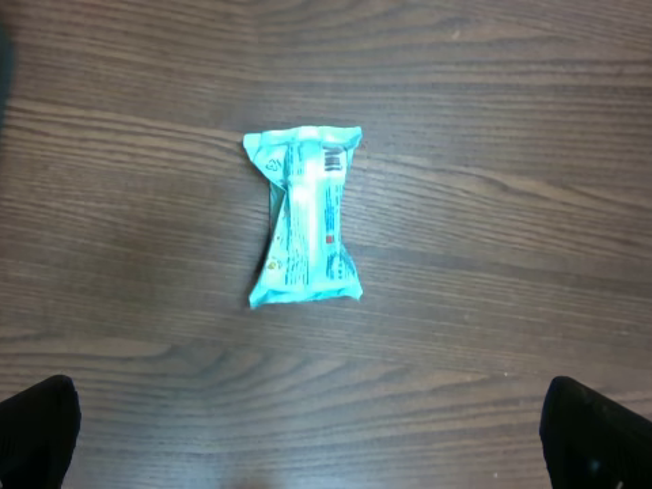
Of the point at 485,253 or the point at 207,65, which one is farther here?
the point at 485,253

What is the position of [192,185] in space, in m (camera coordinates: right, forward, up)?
(-0.099, 0.322, 0.044)

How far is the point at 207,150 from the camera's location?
0.323m

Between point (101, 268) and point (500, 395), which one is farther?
point (500, 395)

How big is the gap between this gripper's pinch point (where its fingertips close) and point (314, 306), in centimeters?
24.4

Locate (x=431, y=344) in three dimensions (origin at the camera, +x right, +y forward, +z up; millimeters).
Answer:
(83, 355, -79)

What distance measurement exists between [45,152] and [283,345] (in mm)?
223

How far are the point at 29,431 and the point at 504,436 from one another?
374 millimetres

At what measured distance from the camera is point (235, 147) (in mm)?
327

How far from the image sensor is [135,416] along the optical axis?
0.317 meters

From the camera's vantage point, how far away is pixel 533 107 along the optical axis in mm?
366

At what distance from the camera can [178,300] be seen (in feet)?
1.054

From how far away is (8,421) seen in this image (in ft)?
0.232

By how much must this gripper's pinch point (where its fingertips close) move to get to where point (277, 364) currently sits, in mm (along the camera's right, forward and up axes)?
(-31, 239, -58)

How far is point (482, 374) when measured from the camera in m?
0.363

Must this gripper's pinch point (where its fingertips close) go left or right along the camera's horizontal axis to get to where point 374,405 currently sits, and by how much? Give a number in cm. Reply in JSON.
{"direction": "right", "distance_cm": 4.3}

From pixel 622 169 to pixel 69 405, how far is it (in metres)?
0.432

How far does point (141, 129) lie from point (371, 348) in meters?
0.239

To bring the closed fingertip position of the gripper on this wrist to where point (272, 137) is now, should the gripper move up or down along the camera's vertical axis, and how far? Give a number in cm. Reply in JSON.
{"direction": "up", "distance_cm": 11.0}

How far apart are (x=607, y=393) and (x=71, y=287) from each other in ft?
1.440

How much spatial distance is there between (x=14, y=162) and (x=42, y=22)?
10.2 centimetres

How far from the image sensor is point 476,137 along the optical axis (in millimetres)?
358

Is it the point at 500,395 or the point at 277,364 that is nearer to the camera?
the point at 277,364

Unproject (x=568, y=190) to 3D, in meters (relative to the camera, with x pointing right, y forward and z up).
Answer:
(0.200, 0.373, 0.044)

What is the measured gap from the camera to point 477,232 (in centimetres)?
36.0
